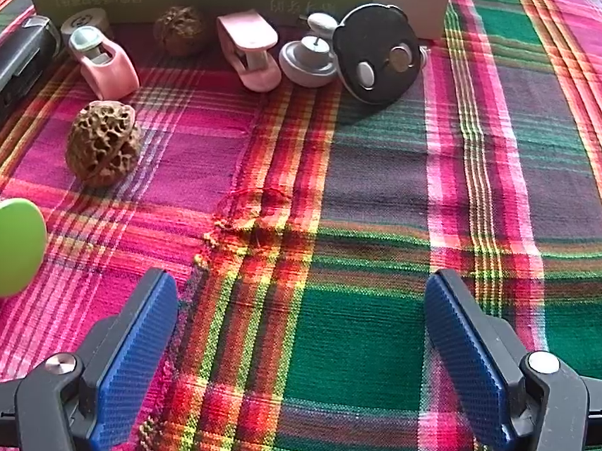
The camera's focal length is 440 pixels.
1. Would turning the camera left swing it toward or away from the pink clip?
a: toward
b: away from
a
2. If this camera image were flipped horizontally twice, which side of the large walnut located at (103, 144) would the grey knob be on: left or right?
a: right
b: left
a
3. If this photo were mirrored by mistake, on which side of the grey knob would the large walnut located at (103, 144) appear, right or left?
a: right
b: left
a
4. If the pink clip were slid sideways to the nearer side edge of the photo, which edge would it reach, right or left?
a: left
b: right
a
